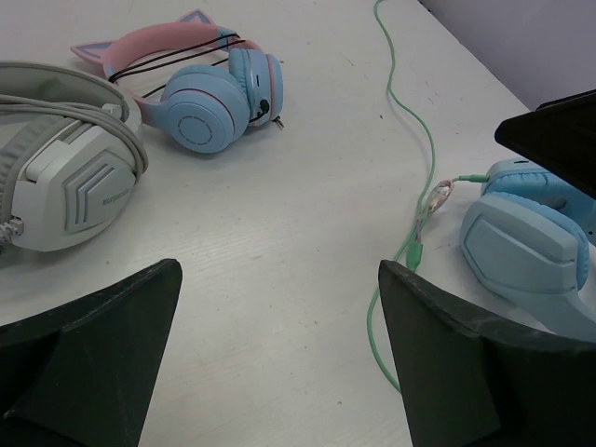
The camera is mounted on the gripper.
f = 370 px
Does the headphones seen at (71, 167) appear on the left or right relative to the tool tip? left
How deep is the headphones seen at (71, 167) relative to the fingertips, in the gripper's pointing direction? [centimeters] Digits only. 9.6
